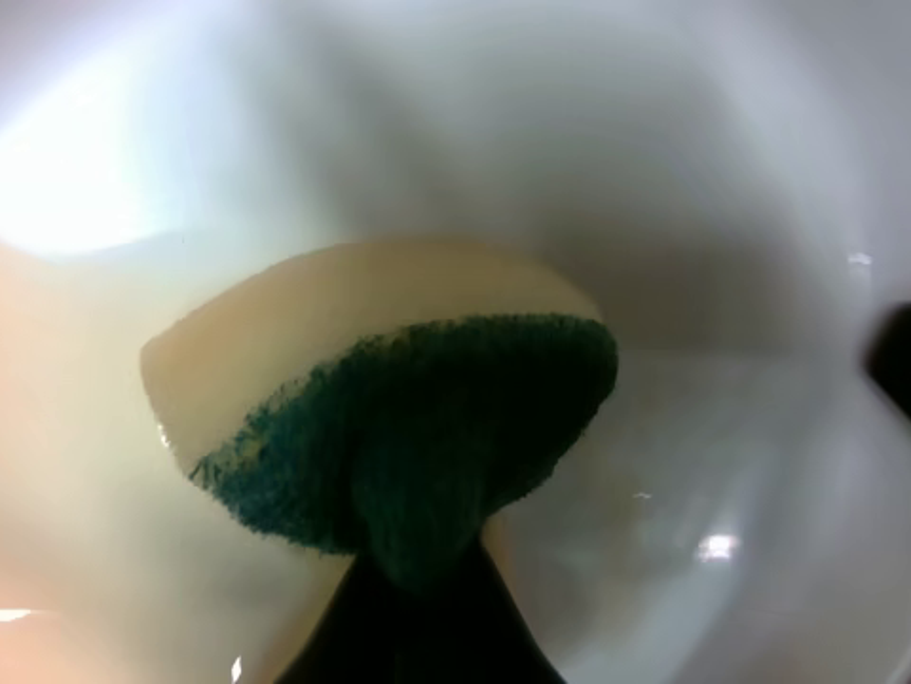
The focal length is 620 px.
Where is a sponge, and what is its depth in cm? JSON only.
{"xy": [380, 386], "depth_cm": 7.5}
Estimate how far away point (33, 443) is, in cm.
8.1
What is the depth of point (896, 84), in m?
0.126
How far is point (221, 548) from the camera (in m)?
0.093
